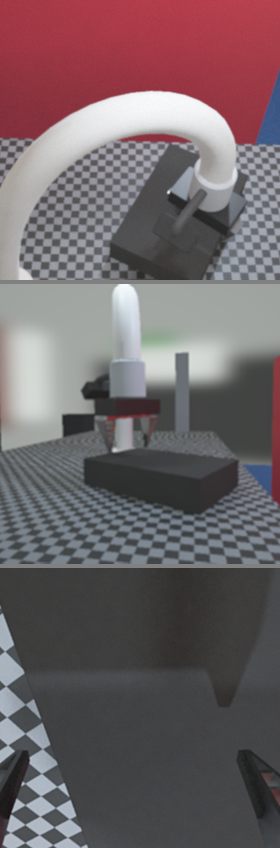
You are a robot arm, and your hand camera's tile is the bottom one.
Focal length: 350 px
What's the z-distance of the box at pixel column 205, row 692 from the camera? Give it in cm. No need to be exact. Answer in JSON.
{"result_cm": 14}

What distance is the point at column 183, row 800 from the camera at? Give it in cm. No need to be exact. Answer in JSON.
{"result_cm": 17}

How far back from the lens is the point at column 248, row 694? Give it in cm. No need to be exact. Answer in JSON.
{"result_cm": 14}

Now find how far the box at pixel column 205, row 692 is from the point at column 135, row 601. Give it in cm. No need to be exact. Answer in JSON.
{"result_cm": 4}

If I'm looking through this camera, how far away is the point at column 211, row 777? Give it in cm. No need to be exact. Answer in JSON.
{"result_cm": 16}

